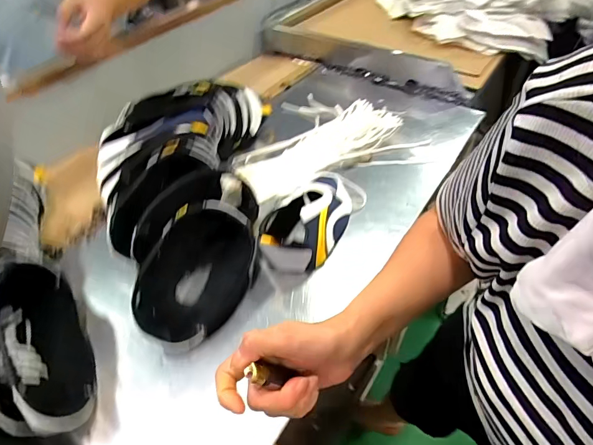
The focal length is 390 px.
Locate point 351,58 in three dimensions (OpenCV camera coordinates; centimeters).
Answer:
(16.5, -49.5, 117.7)

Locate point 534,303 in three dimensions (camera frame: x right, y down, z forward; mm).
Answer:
(133, 45, 215)

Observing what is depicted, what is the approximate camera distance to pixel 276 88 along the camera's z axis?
1100 millimetres

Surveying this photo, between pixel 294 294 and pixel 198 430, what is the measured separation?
22.7cm

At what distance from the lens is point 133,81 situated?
146.4cm

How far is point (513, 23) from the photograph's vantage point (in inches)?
43.99

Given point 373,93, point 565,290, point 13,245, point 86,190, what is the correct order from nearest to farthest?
point 565,290, point 13,245, point 86,190, point 373,93

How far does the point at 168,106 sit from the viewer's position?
2.458 feet

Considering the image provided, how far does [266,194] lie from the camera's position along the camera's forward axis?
75.1 cm

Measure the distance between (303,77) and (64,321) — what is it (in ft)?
2.745

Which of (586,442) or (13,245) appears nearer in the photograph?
(586,442)

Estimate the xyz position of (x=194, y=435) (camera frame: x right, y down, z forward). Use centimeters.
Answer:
(-13.0, 27.3, 50.7)

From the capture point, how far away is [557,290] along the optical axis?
20.5 cm

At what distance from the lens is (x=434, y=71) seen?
3.273 feet

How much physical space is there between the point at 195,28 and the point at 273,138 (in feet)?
2.080

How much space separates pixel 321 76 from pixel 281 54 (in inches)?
7.85

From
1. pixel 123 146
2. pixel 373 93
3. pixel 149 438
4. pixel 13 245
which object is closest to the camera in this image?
pixel 149 438

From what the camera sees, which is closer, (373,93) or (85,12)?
(85,12)

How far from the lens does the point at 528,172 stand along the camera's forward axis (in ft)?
0.747

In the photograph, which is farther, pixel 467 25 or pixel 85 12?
pixel 467 25

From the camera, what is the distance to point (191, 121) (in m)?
0.734

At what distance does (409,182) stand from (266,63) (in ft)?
2.094

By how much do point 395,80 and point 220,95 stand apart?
492 millimetres
